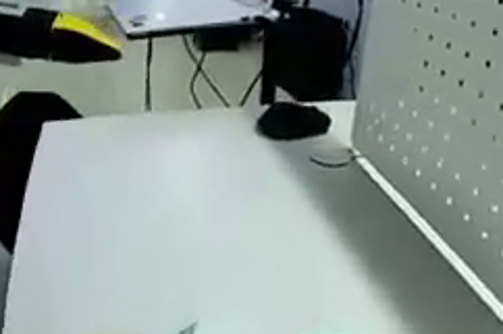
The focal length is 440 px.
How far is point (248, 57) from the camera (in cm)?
369.8
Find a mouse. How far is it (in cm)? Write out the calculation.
Position in the image: (289, 119)
Opposite edges: (258, 121), (329, 121)
Apparent span = 329 - 258 = 71 px
Physical span ≈ 9.6 cm
Depth = focal length * physical span / apparent span = 440 * 9.6 / 71 = 59.5 cm
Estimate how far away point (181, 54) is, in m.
3.583
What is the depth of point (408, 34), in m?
0.411
